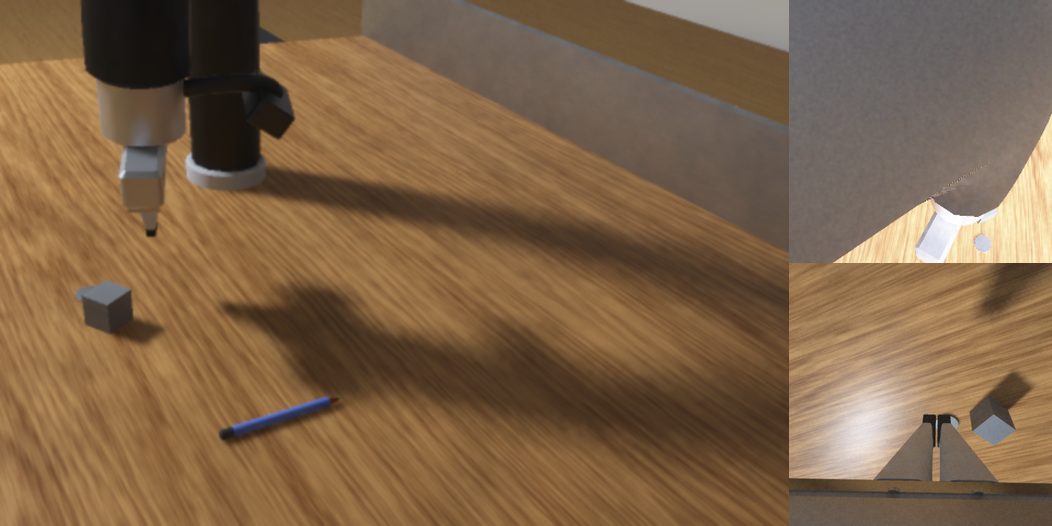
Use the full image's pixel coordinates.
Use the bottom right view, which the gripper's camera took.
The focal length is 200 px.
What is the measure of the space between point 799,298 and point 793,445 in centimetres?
18.3

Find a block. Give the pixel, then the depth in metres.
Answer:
(991, 420), 0.167 metres

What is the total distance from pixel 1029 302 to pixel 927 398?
0.381 ft

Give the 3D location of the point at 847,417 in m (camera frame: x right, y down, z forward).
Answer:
(-0.078, 0.024, 0.223)

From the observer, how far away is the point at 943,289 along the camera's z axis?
0.142 m

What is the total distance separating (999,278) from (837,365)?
0.151 metres

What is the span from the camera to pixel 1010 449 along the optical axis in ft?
0.729

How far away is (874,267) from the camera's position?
0.141 meters

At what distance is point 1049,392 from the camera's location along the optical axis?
17.6 centimetres

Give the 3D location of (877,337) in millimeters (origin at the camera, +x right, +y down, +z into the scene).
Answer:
(-35, -48, 168)

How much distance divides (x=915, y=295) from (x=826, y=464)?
0.796 feet

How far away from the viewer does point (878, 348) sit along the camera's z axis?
0.174 meters

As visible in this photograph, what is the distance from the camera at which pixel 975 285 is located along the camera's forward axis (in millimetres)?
138

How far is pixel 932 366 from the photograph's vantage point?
177mm

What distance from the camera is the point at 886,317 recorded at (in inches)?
6.24
